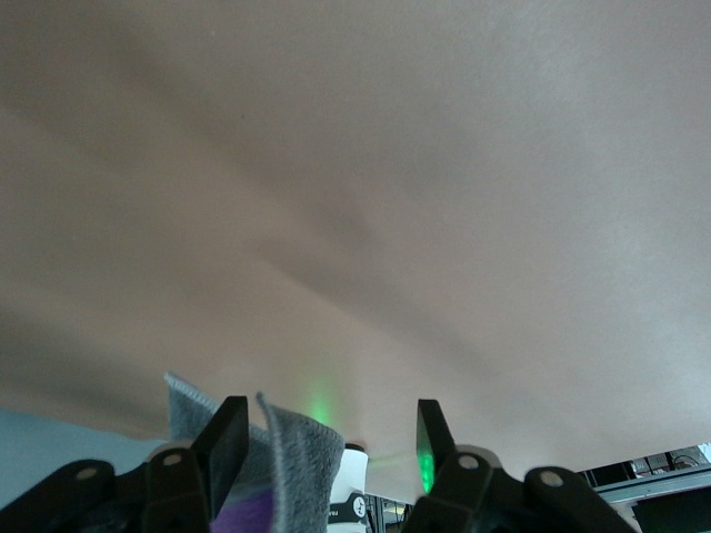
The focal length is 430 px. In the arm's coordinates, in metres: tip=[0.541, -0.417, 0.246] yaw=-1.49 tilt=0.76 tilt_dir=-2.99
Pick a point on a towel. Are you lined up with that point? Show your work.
Towel: at (300, 455)
Going straight down, the gripper lands at: (318, 109)
Error right in the image: about -0.014 m
Error up in the image: about -0.020 m
Image right, in the arm's axes = (cos(yaw), sin(yaw)) = (cos(-1.49), sin(-1.49)) = (0.081, -0.997)
Image up, in the arm's axes = (-sin(yaw), cos(yaw)) = (0.997, 0.081)
Move = error right * image right + error up * image up = -0.014 * (0.081, -0.997) + (-0.020) * (0.997, 0.081) = (-0.021, 0.012) m
Target = tip + move = (0.541, -0.417) + (-0.021, 0.012) = (0.520, -0.405) m
Length of the move = sqrt((-0.021)^2 + 0.012^2) = 0.024 m
Lined up (within 0.02 m)? 0.024 >= 0.02, so no
